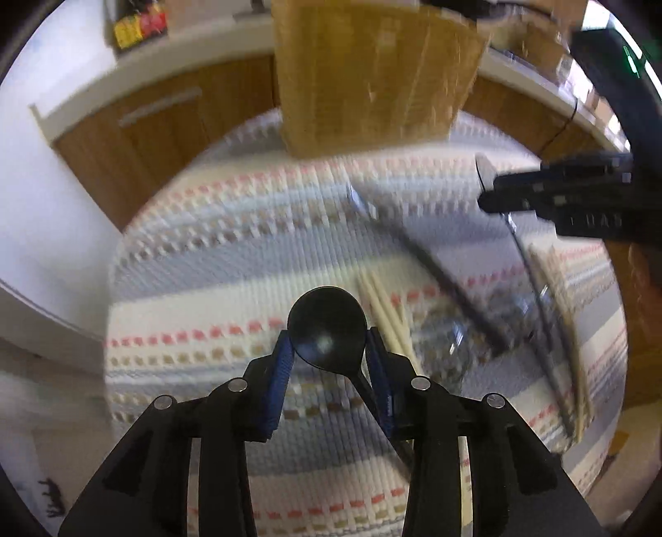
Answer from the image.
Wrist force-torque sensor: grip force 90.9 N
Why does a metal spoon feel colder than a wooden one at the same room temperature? Metal conducts heat away from your hand faster than wood does, so it feels colder.
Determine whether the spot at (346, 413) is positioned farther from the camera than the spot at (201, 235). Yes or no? no
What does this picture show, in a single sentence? A black gripper is positioned around a dark spoon above a striped cloth scattered with other utensils, in what looks like a kitchen.
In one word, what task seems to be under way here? Sorting
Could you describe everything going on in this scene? A black two-fingered gripper is over a table covered with a striped woven cloth, with a black spoon between its fingers. More utensils, some pale sticks and a clear crinkled item lie on the cloth, and a yellowish-brown container stands at the far side. Wooden cabinets with a light countertop are in the background, and another black device reaches in from the right.
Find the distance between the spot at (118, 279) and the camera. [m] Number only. 0.153
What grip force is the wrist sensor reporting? The wrist sensor reports a grip force of 90.9 N.
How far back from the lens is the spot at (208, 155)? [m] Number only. 0.212
